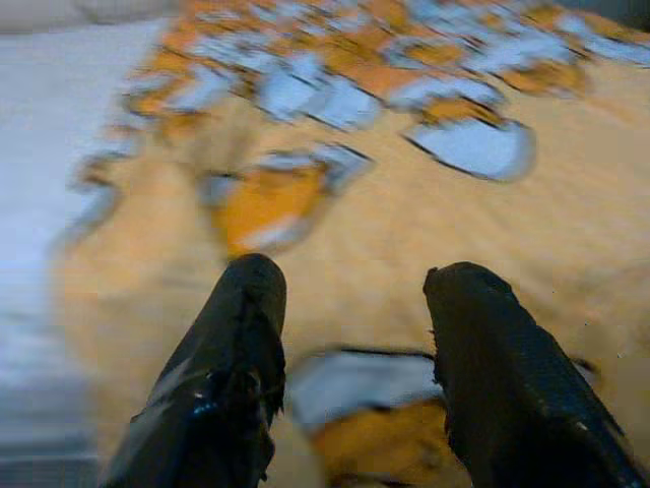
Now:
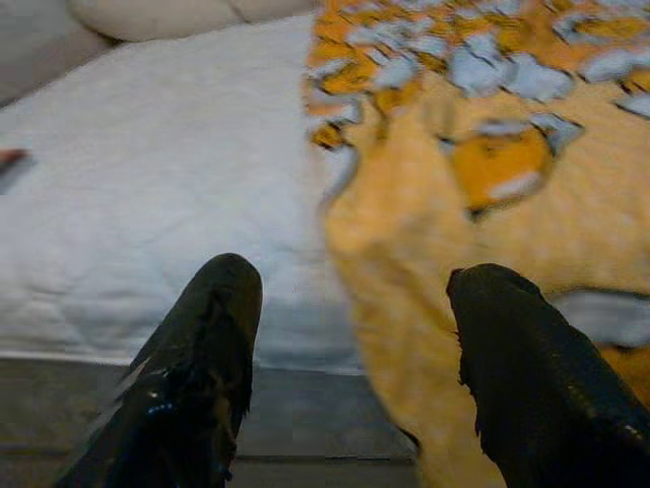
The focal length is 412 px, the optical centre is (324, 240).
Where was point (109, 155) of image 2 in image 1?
out of view
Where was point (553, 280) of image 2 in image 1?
[305, 343]
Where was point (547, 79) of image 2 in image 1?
[356, 107]
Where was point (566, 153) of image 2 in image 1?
[344, 192]
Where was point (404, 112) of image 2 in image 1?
[171, 146]
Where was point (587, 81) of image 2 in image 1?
[391, 111]
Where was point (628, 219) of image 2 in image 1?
[383, 269]
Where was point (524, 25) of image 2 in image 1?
[358, 46]
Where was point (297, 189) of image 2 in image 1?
[49, 236]
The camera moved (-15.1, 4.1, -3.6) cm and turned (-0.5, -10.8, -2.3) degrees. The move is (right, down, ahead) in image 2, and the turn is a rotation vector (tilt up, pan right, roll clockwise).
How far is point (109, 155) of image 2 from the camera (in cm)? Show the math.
Same point in image 1: out of view, so can't triangulate
Depth: about 62.3 cm
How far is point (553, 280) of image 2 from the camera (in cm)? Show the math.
Same point in image 1: (305, 343)
Lens distortion: small
Corrected for the turn = (305, 343) rotated by (0.5, 10.8, 2.3) degrees = (379, 341)
Parallax in x = 379 - 553 = -174 px
Pixels from centre = 379 - 324 = 55 px
Depth = (focal length * move right - pixels from centre * move ahead) / parallax = (412 * (-15.1) - 55 * (-3.6)) / (-174) = (-6221.2 - (-198)) / (-174) = -6023.2 / (-174) = 34.6 cm
